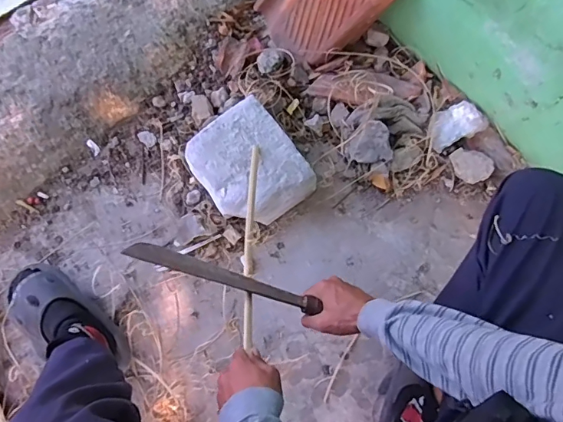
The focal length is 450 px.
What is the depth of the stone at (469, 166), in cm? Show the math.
Endpoints: (452, 165), (494, 165)
Physical size ≈ 9.0 cm
Apparent size = 494 - 452 = 42 px
Depth = focal length · physical size / apparent size = 450 · 9.0 / 42 = 96.4 cm
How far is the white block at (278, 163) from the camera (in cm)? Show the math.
Endpoints: (215, 119), (284, 214)
Physical size ≈ 24.5 cm
Apparent size = √((284 - 215)² + (214 - 119)²) = 117 px
Depth = focal length · physical size / apparent size = 450 · 24.5 / 117 = 94.2 cm
